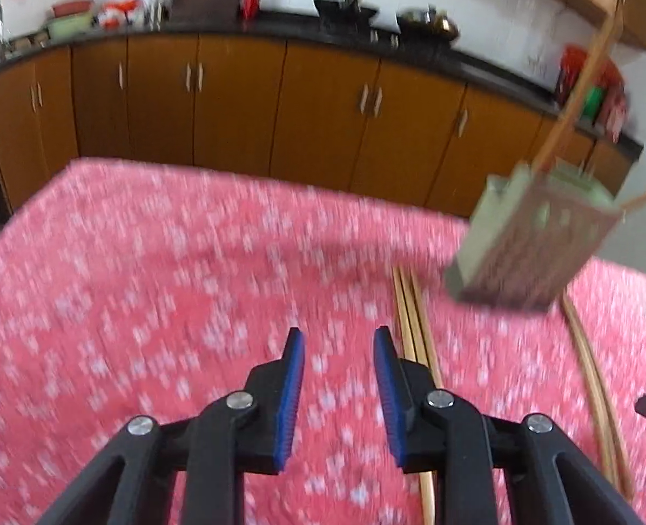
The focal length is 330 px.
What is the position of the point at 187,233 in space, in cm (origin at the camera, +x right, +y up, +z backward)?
(-12.9, 2.7, -29.7)

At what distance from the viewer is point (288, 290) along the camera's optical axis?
270 millimetres

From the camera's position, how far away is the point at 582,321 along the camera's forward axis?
1.006 feet

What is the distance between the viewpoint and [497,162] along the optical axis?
53.51 inches

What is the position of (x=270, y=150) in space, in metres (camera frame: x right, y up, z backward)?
(-0.239, 0.501, -1.420)

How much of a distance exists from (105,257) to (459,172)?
149.2cm

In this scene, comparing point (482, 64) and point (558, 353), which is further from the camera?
point (482, 64)

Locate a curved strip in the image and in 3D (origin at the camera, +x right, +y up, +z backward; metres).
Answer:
(596,380), at (0.276, -0.123, -0.237)

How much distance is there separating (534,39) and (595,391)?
6.843 ft

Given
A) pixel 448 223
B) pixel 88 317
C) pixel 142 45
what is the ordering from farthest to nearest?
pixel 142 45
pixel 448 223
pixel 88 317

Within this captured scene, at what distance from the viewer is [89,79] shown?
116.2 centimetres

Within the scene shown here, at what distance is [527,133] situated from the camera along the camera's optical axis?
123.8 cm

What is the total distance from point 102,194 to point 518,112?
1.536 m

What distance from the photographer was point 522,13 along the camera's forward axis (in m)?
1.254

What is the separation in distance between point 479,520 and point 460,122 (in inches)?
58.73

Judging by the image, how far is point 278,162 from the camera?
146.0 centimetres

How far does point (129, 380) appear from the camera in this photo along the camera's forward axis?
181mm
